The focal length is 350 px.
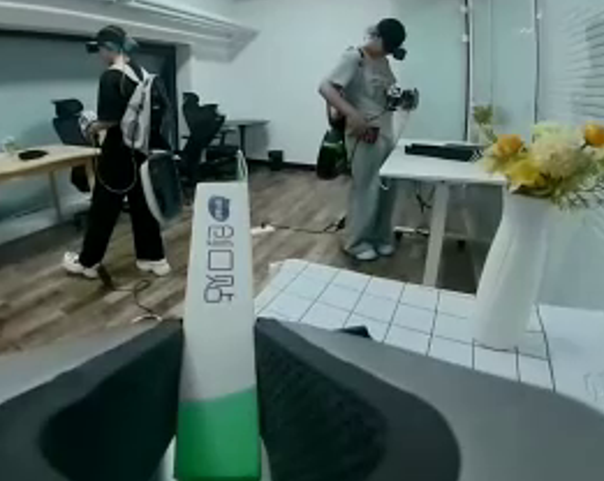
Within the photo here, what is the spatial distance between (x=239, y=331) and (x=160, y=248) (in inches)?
87.99

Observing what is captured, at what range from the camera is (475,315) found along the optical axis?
0.575 m

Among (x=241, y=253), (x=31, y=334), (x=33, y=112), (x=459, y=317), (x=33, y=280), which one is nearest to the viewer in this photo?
(x=241, y=253)

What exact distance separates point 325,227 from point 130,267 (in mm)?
1630

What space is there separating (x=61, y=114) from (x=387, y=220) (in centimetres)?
299.0

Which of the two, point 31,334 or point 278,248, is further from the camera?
point 278,248

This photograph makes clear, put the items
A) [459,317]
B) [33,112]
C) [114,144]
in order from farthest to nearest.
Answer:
[33,112] → [114,144] → [459,317]

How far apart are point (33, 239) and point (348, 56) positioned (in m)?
2.813

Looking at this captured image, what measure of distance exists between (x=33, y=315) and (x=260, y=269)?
4.629ft

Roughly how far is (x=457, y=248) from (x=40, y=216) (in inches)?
139.74

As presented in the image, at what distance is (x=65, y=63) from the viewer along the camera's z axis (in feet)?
8.446

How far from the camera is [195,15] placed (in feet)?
10.218

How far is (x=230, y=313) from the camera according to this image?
0.387 feet

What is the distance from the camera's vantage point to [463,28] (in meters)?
3.560

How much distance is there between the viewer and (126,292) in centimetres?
194.8

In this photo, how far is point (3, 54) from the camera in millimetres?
1974

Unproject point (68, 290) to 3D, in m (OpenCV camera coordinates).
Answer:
(-1.386, 0.369, 1.872)

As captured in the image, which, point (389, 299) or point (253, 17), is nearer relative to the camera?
point (389, 299)

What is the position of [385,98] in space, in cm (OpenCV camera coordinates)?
(56.0, -87.8, 214.0)

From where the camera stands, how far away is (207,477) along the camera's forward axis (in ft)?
0.307

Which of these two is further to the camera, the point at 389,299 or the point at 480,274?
the point at 480,274

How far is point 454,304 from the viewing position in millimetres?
658

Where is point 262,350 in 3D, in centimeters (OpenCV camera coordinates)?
(-1.1, 3.4, 10.8)
